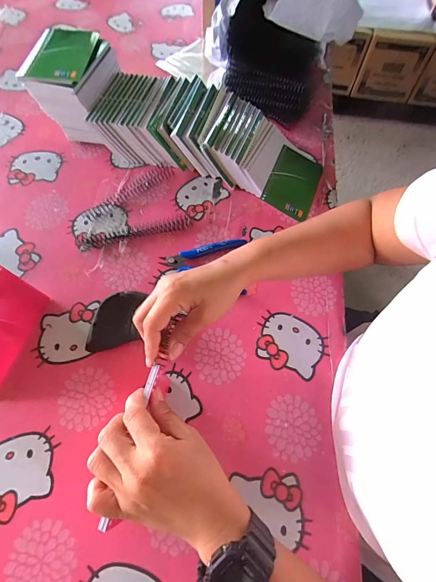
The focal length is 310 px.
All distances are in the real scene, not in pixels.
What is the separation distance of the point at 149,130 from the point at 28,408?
0.402 meters

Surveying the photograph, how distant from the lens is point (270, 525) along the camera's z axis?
306 mm

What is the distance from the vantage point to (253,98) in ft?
1.842

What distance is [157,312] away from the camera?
10.90 inches

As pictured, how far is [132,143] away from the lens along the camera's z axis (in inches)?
18.91

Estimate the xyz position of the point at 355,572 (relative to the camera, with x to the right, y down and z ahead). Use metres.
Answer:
(0.130, 0.266, 0.291)

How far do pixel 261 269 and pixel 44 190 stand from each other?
1.251 feet

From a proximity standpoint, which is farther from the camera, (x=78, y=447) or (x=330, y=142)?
(x=330, y=142)

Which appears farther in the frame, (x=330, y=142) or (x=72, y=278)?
(x=330, y=142)

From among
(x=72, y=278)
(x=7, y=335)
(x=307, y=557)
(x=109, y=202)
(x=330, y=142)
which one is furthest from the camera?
(x=330, y=142)

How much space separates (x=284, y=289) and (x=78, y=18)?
2.540 feet

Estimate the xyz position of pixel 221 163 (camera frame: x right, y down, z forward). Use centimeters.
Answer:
(0.5, -19.4, 46.7)

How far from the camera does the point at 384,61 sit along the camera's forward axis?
156.9 cm

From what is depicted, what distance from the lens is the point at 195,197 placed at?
483 millimetres

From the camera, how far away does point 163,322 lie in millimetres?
281

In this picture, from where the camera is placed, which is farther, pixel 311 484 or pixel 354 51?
pixel 354 51

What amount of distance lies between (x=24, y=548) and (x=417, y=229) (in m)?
0.475

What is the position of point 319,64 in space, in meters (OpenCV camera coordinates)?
(0.203, -0.451, 0.612)

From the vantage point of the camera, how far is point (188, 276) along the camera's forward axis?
28.7cm

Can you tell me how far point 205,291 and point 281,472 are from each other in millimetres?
212

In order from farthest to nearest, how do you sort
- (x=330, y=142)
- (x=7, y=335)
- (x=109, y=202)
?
(x=330, y=142) → (x=109, y=202) → (x=7, y=335)

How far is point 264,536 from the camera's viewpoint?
0.756 feet

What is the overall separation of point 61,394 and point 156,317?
0.171 metres
